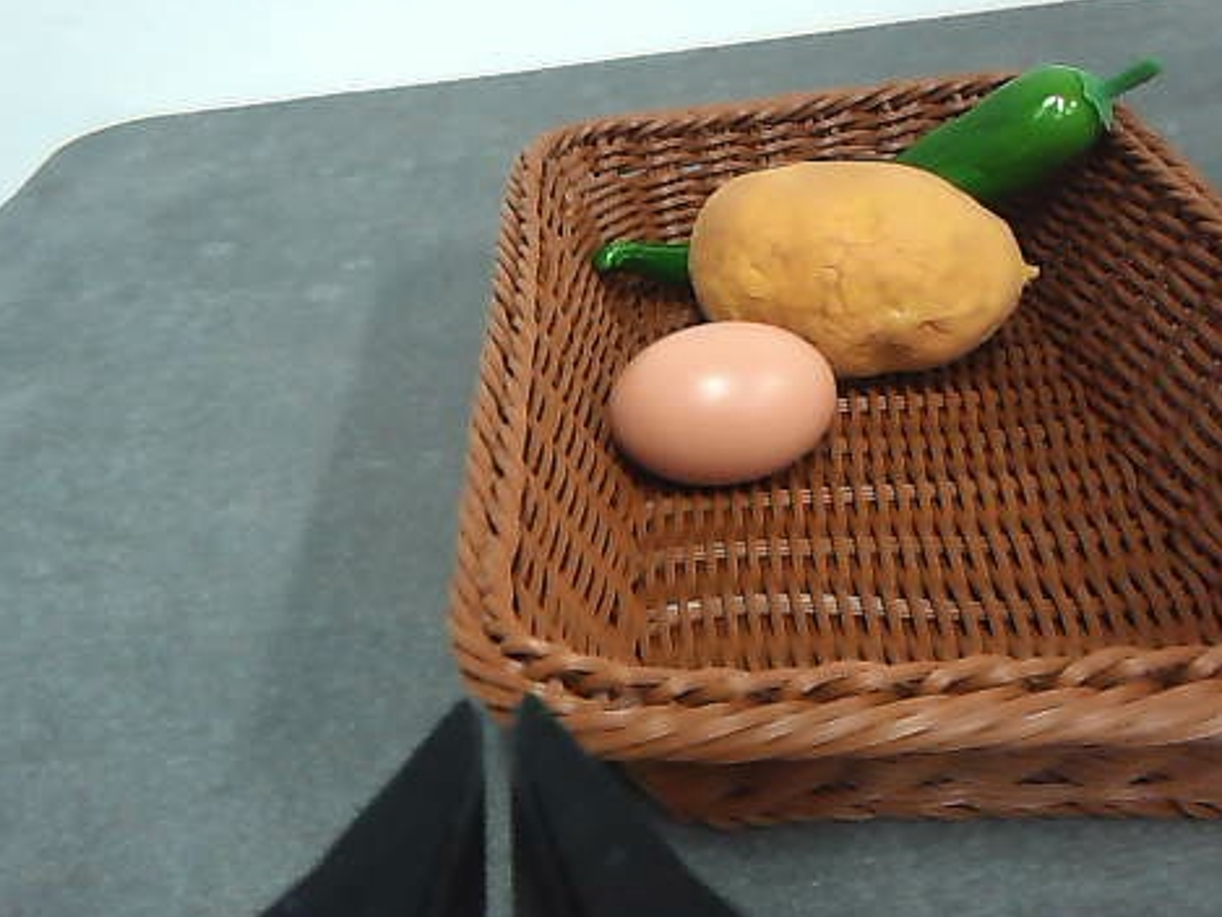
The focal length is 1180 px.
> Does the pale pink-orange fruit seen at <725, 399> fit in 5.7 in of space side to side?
yes
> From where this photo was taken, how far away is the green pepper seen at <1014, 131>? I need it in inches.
~14.3 in
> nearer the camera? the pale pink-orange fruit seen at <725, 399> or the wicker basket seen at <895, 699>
the wicker basket
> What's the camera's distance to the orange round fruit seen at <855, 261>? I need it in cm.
~32.1 cm
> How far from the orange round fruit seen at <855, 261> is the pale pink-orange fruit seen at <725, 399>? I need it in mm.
~58 mm
